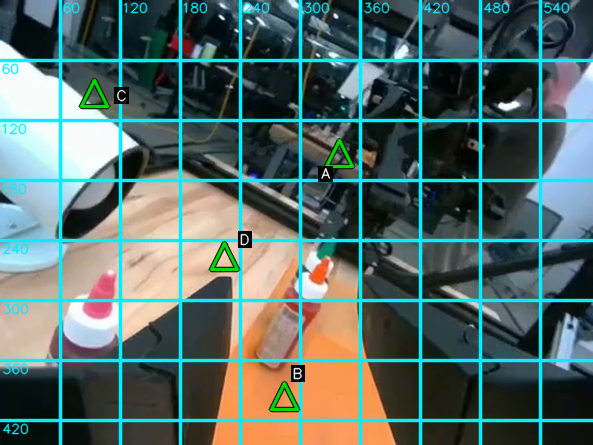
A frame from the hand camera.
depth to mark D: 54.4 cm
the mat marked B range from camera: 36.0 cm
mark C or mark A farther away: mark C
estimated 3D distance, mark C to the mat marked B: 389.5 cm
